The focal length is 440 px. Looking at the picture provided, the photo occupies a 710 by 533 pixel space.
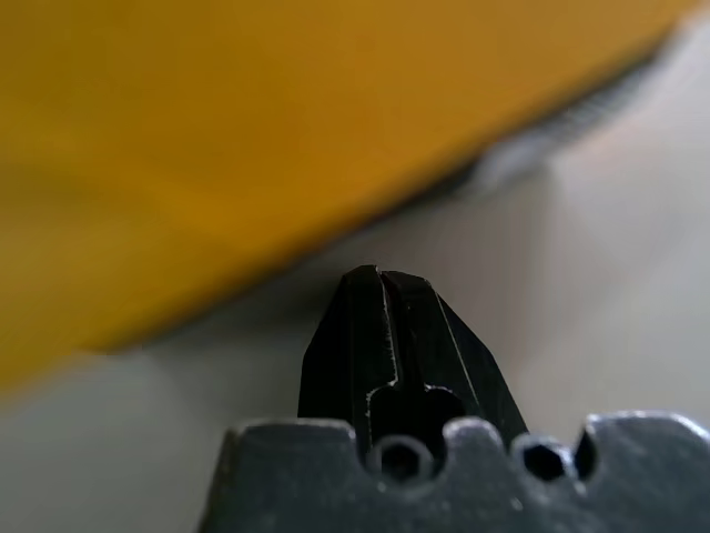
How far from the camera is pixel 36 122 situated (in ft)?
0.230

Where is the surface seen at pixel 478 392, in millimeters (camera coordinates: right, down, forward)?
(18, 18, 61)

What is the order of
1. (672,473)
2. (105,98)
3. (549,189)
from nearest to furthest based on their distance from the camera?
(672,473), (105,98), (549,189)

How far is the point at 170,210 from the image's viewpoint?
2.70 inches

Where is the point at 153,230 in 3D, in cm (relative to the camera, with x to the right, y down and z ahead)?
(-3.1, -0.6, 6.9)

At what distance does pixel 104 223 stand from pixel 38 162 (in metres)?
0.016

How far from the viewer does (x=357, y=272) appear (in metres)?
0.082

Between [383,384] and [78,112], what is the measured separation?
6.4 cm

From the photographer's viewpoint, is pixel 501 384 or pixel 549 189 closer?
pixel 501 384

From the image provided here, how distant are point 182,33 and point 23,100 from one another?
1.12 inches

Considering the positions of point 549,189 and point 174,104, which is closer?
point 174,104

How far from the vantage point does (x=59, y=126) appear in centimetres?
7.0

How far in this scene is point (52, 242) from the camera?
0.072 meters

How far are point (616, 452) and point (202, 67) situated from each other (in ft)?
0.253

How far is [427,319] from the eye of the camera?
0.231 feet

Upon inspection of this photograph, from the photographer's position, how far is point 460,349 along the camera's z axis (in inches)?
2.61

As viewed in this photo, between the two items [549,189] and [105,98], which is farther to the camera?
[549,189]

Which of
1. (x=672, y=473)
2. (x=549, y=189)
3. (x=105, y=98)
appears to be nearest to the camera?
(x=672, y=473)

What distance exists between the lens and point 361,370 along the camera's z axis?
2.47 inches

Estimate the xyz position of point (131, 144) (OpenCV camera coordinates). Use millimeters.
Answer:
(-35, -20, 70)

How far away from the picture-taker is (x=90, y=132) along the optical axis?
0.070 metres

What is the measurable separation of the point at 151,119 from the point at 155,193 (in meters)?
0.013
